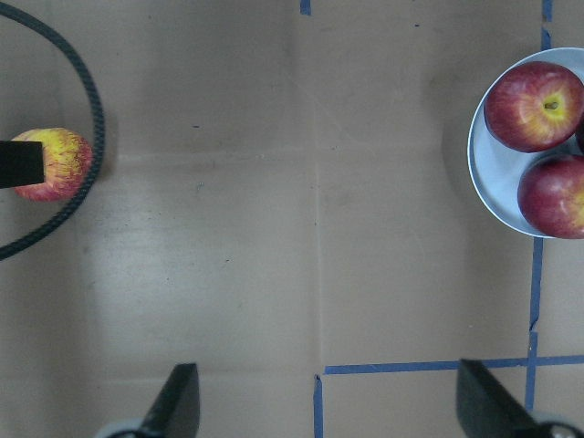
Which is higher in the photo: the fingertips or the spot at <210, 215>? the spot at <210, 215>
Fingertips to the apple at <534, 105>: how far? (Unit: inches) 12.3 inches
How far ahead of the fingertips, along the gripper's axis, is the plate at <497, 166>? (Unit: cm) 27.8 centimetres
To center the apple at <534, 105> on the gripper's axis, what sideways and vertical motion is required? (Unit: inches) right by 7.4 inches, up by 5.1 inches
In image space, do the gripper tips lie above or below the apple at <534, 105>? below
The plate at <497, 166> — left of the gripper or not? no
